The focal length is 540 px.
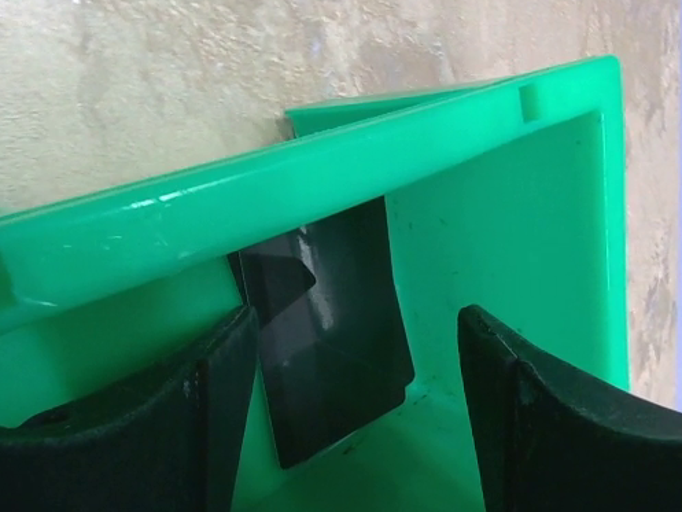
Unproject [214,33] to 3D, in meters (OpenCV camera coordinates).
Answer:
(-0.033, -0.058, 0.141)

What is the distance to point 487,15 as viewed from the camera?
0.205 meters

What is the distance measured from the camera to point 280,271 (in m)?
0.151

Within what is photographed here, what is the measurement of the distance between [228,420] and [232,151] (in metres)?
0.071

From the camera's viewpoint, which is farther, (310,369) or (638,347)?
(638,347)

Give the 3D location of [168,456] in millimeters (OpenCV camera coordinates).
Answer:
(-26, 31, 82)

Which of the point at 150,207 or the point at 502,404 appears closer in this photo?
the point at 150,207

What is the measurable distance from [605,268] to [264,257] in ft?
0.286

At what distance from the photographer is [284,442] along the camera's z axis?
16.3cm

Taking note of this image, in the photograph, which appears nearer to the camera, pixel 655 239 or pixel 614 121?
pixel 614 121

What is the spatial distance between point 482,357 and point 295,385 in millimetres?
65

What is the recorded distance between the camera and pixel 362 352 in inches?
6.90

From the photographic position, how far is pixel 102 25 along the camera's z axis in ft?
0.409

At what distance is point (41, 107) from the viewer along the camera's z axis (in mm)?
120

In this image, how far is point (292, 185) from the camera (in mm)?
76

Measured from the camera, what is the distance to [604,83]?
0.360ft
